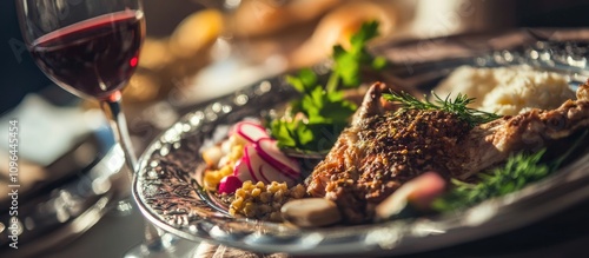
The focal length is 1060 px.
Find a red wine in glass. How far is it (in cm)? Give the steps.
Position in the image: (93, 53)
Endpoints: (41, 68), (141, 38)
Span in the image = sqrt((141 - 41)^2 + (68 - 38)^2) = 104 px
Physical span ≈ 6.4 cm
Depth = focal length * physical span / span in the image = 1060 * 6.4 / 104 = 65.2 cm
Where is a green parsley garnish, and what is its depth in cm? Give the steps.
Position in the image: (326, 99)
Endpoints: (289, 147), (377, 22)
Span in the image = sqrt((377 - 289)^2 + (147 - 22)^2) = 153 px
Physical span ≈ 9.8 cm
Depth = focal length * physical span / span in the image = 1060 * 9.8 / 153 = 67.9 cm
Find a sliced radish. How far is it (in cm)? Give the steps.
Position in the image: (277, 157)
Endpoints: (258, 140), (298, 176)
Span in the image = sqrt((298 - 258)^2 + (176 - 140)^2) = 54 px
Physical span ≈ 3.3 cm
Depth = focal length * physical span / span in the image = 1060 * 3.3 / 54 = 64.8 cm
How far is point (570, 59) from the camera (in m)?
0.690
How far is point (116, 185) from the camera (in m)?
0.748
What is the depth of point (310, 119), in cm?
67.7
